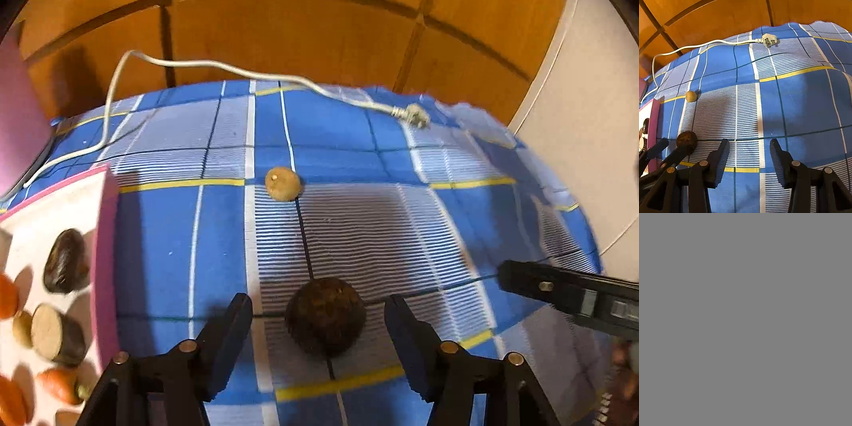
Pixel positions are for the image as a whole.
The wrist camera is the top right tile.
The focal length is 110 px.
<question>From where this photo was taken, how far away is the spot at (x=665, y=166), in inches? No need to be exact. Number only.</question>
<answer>4</answer>
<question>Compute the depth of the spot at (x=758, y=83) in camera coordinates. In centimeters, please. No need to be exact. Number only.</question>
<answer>21</answer>
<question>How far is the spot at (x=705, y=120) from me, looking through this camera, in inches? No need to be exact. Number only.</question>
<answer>8</answer>
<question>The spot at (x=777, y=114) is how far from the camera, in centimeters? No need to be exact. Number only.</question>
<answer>17</answer>
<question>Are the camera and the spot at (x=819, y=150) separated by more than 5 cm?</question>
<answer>yes</answer>
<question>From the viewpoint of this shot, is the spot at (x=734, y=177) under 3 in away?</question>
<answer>no</answer>
